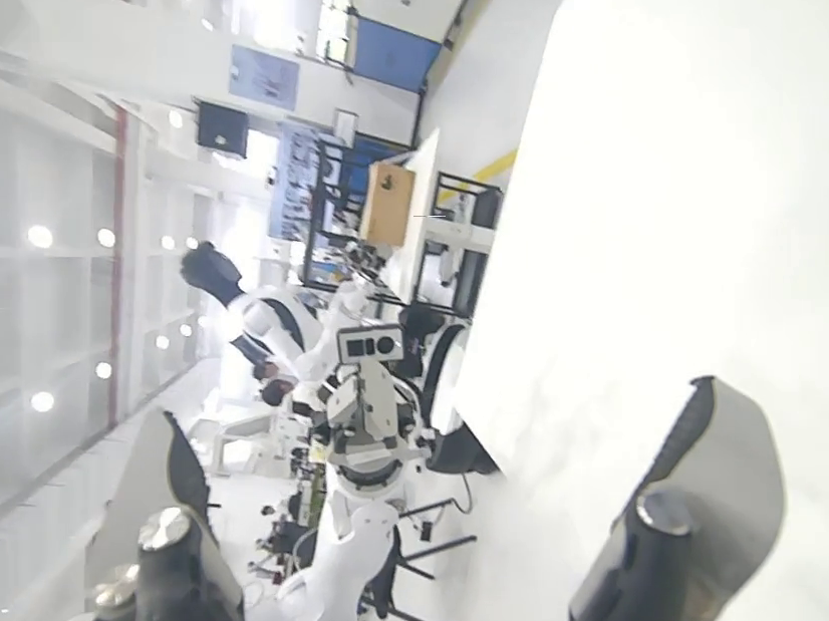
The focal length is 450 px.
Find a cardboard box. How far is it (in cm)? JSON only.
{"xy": [384, 218], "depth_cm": 188.6}
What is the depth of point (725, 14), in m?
0.31
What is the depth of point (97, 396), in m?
4.71
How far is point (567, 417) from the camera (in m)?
0.45
